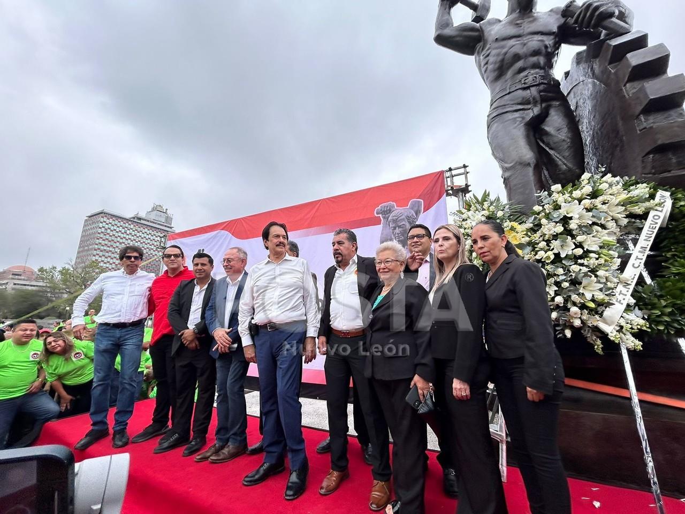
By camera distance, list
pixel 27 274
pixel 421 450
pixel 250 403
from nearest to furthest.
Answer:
pixel 27 274
pixel 421 450
pixel 250 403

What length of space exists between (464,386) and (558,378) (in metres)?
0.43

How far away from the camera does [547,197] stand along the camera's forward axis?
8.51 ft

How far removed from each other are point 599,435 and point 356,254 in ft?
6.78

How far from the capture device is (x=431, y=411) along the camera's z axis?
1.72 m

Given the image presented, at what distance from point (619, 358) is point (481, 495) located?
157 cm

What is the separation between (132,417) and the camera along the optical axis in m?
3.78

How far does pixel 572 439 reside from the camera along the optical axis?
215 cm

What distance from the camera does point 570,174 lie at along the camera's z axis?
318cm

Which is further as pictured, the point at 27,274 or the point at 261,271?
the point at 261,271

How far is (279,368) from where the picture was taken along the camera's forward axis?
234 cm

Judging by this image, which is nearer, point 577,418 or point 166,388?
point 577,418

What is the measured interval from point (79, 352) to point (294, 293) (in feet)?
11.8

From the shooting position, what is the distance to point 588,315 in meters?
2.17

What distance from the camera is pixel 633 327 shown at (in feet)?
6.81

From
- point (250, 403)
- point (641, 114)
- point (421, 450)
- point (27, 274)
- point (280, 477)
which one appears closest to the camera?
point (27, 274)

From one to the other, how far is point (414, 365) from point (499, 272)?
721 millimetres

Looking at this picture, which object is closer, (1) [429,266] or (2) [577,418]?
(2) [577,418]

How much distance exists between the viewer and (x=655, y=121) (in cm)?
267

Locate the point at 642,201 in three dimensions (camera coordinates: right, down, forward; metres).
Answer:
(2.25, -0.42, 2.36)

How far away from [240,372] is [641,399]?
9.69 feet

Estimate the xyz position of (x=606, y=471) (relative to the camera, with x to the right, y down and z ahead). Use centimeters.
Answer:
(173, 140, 206)

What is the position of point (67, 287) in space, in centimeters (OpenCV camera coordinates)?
(-108, 12, 123)
